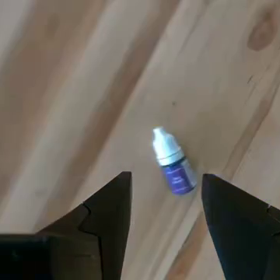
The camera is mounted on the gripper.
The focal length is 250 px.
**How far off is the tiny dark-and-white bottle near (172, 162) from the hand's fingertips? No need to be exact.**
roughly 7 cm

